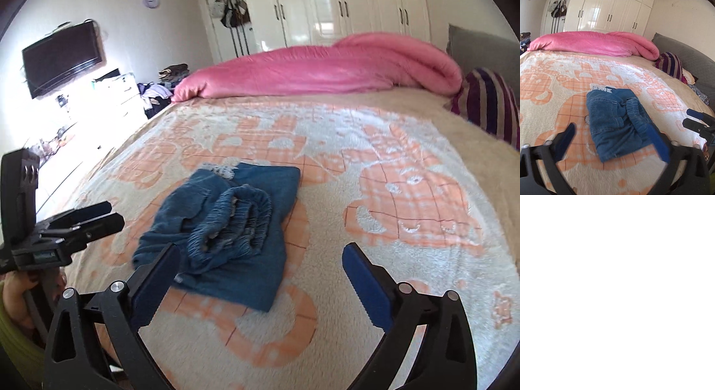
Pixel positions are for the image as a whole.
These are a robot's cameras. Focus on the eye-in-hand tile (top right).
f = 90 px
The distance between the lens and the striped pillow at (671, 66) is 93 centimeters.
The distance between the lens and the patterned blanket at (537, 97) is 21 centimeters.
The distance between the lens and the blue denim pants at (612, 120) is 19 centimeters.
